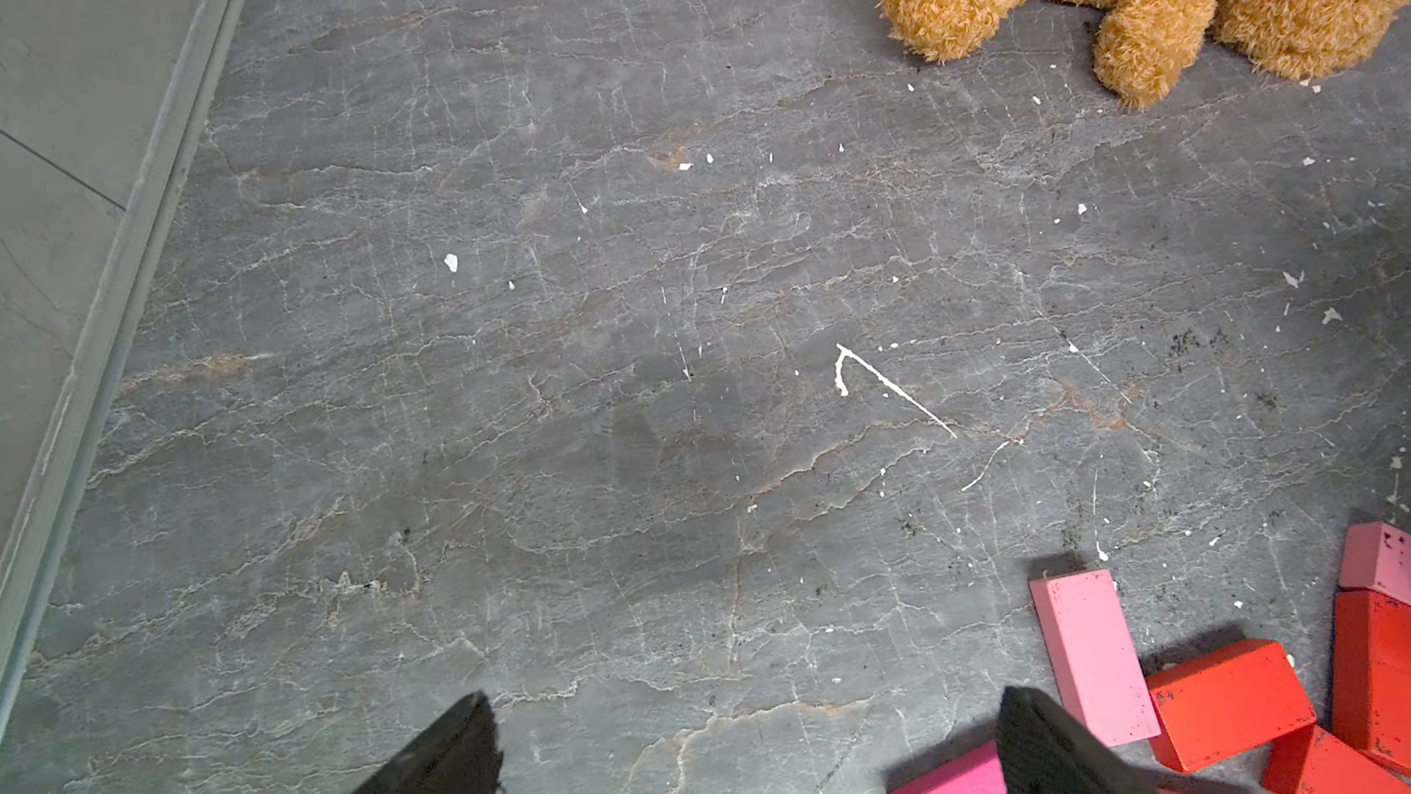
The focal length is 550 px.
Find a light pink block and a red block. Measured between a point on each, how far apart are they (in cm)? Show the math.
Light pink block: pixel (1088, 639), depth: about 21.6 cm
Red block: pixel (1229, 700), depth: about 21.1 cm
Offset across the image: about 5.6 cm
Depth offset = 21.6 - 21.1 = 0.5 cm
Straight-line distance = sqrt(offset across the image^2 + depth offset^2) = sqrt(5.6^2 + 0.5^2) = 5.6 cm
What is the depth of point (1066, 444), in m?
0.251
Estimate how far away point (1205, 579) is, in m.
0.236
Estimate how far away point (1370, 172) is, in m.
0.294
